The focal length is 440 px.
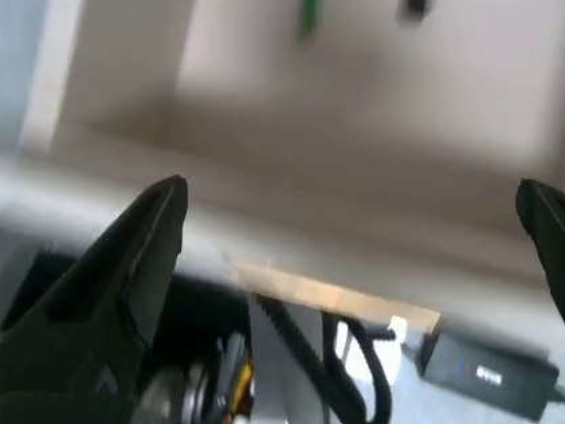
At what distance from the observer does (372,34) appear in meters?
0.363

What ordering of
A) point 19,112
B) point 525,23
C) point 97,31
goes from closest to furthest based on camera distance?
point 97,31 → point 525,23 → point 19,112

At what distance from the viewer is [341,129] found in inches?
14.55

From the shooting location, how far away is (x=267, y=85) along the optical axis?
376mm

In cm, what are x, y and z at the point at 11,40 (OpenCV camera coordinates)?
(-50.0, -31.8, 84.6)

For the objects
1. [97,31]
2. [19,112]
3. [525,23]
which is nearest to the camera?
[97,31]

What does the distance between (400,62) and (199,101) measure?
176mm

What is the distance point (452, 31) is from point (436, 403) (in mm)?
522

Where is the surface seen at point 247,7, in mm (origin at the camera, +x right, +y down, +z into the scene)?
(-30, -176, 374)

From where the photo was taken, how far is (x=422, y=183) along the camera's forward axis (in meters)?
0.362

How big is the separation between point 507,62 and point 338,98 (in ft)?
0.479

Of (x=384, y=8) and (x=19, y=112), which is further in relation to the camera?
(x=19, y=112)

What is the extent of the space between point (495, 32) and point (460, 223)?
0.538 ft

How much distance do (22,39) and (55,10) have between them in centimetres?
73.5

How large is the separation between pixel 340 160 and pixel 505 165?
139mm

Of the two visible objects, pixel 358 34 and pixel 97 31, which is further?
pixel 358 34

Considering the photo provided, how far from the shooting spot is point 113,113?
29.6 cm

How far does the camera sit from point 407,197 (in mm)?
364

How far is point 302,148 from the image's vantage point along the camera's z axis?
37.4 cm

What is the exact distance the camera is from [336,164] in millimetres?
371

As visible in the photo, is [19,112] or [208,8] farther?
[19,112]

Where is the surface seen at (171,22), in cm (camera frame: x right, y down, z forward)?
(-8.6, -14.8, 34.5)

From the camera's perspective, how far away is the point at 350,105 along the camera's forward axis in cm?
36.8
